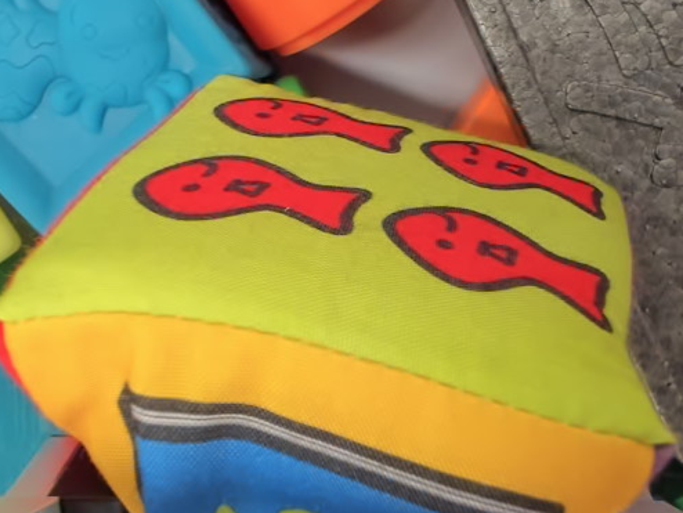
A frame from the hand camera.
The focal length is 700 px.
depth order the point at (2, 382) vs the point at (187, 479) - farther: The point at (2, 382)
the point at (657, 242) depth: 5.5 inches
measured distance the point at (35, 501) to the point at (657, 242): 4.7 inches
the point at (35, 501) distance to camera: 3.6 inches
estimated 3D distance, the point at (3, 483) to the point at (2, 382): 1.0 inches
